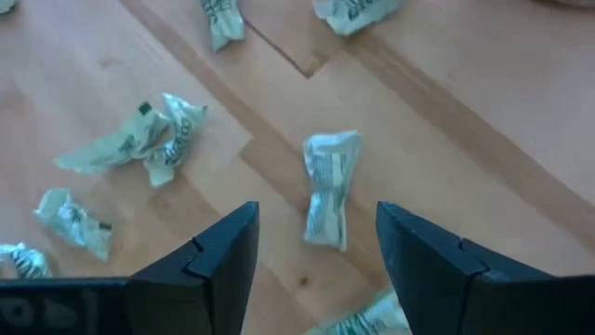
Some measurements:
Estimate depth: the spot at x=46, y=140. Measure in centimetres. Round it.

About 19 cm from the camera.

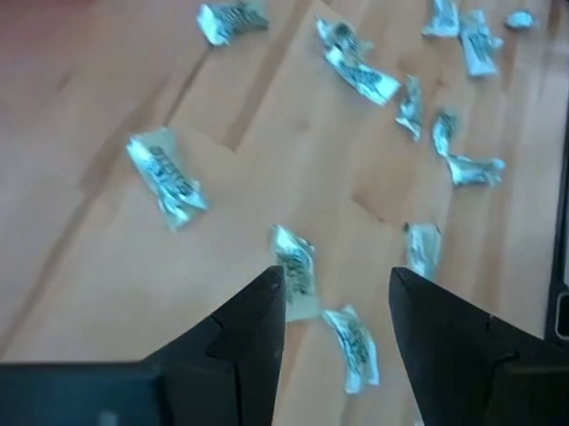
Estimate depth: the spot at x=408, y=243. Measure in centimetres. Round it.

About 29 cm from the camera.

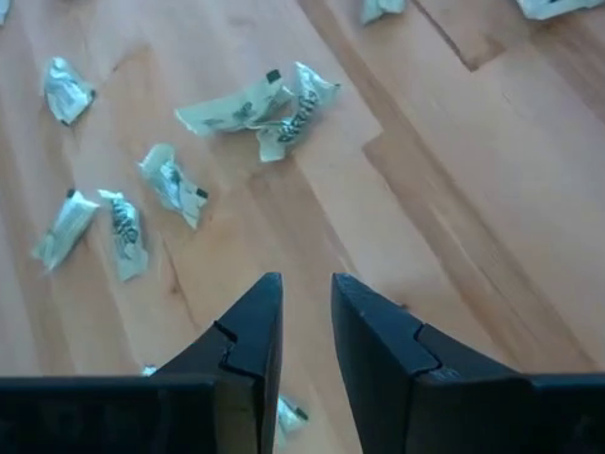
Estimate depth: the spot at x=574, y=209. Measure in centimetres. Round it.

About 16 cm from the camera.

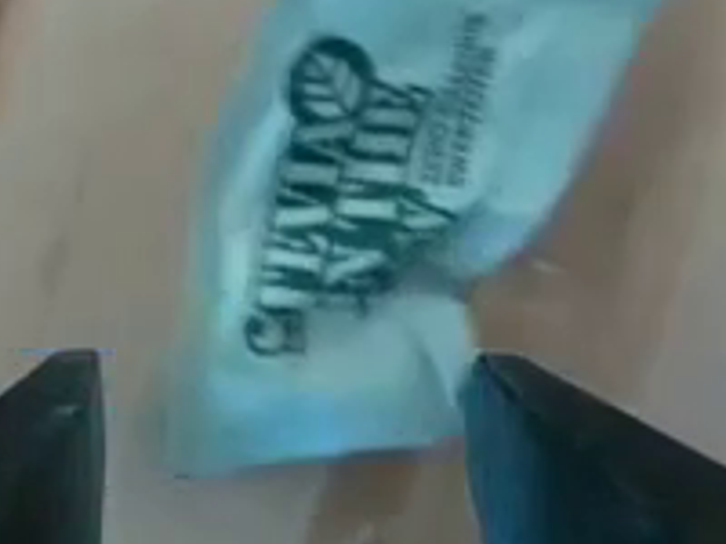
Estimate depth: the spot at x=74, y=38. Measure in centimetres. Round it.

About 11 cm from the camera.

